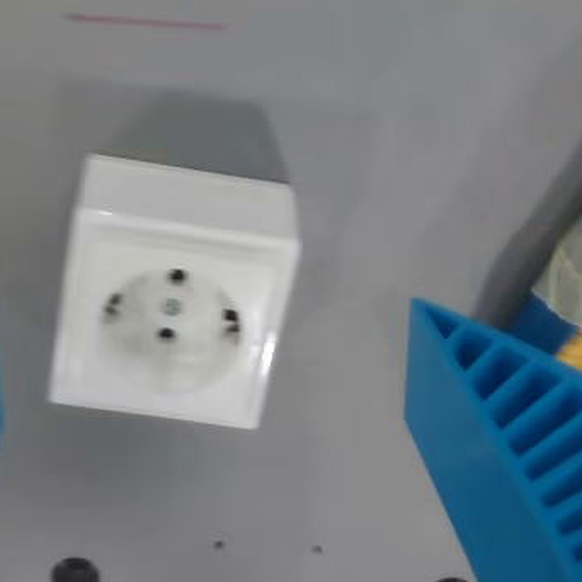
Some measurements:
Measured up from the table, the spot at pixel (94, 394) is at 4.8 centimetres.
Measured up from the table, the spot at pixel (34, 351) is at 0.0 centimetres.
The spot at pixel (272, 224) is 3.6 centimetres above the table.
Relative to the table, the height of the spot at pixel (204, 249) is 4.8 centimetres.
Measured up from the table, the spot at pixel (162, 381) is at 4.5 centimetres.
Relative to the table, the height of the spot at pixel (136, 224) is 4.7 centimetres.
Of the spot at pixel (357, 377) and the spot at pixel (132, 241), the spot at pixel (132, 241) is higher.
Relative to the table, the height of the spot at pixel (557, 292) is 2.5 centimetres.
